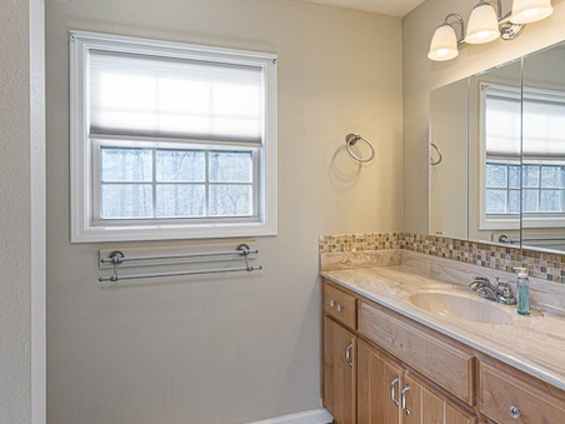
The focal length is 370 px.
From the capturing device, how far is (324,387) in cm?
224

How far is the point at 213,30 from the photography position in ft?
6.55

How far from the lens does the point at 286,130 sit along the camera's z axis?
2144 mm

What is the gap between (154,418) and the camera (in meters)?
1.97

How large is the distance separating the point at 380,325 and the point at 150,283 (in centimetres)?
118

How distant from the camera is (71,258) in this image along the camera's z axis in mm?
1826

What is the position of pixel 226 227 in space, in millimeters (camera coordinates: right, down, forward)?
(-311, 83, 2058)

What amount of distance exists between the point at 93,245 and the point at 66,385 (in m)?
0.70

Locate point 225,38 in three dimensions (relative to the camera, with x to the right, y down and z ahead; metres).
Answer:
(-0.32, -0.96, 2.02)

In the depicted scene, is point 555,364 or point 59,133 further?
point 59,133

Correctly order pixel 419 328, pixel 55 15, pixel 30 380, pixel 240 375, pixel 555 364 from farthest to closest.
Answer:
1. pixel 240 375
2. pixel 55 15
3. pixel 419 328
4. pixel 555 364
5. pixel 30 380

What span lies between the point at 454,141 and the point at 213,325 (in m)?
1.65

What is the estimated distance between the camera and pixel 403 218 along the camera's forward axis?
2.41 meters

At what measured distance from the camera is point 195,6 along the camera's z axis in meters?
1.96

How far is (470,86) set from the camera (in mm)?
1853

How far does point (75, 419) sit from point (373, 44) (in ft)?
8.77

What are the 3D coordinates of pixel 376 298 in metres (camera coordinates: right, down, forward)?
(0.43, 0.39, 1.69)

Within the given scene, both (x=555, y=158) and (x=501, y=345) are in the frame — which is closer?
(x=501, y=345)

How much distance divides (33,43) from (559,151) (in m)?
1.83

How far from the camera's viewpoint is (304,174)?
2191 mm

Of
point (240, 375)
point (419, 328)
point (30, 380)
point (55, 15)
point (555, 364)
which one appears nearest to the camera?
point (30, 380)

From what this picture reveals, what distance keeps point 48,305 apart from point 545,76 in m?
2.46

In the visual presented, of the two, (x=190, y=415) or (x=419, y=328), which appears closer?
(x=419, y=328)
